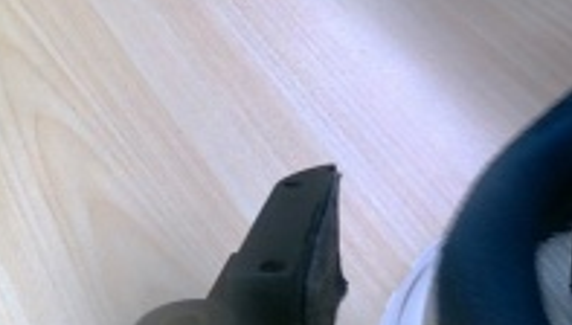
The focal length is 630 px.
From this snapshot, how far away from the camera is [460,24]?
0.195m

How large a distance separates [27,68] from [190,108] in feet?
0.227

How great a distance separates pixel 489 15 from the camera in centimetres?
19.3

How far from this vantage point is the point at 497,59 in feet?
0.613

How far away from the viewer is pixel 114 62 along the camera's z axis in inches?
9.31

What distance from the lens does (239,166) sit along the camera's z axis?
205 millimetres

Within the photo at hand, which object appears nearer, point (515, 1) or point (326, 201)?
point (326, 201)

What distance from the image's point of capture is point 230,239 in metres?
0.197

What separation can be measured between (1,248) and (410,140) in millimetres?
138

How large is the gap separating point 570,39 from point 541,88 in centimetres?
1.9

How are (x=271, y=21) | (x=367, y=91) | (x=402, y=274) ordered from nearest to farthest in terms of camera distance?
(x=402, y=274) → (x=367, y=91) → (x=271, y=21)

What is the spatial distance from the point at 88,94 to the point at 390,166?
0.368ft

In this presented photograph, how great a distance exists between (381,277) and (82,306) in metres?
0.094

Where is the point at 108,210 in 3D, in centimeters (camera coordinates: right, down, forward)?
(-5.5, 1.6, 21.6)

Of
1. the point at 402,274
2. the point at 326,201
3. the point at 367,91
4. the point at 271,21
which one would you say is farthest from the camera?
the point at 271,21

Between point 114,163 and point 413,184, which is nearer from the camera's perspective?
point 413,184

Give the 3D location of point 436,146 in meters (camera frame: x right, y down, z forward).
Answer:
(0.045, -0.005, 0.184)

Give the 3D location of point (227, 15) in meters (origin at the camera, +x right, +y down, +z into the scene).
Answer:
(-0.019, -0.051, 0.228)

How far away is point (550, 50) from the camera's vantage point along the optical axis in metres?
0.182

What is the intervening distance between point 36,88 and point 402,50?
0.132 meters

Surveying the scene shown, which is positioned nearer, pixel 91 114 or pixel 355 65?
pixel 355 65

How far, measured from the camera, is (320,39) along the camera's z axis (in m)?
0.211

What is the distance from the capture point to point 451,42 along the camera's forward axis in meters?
0.194
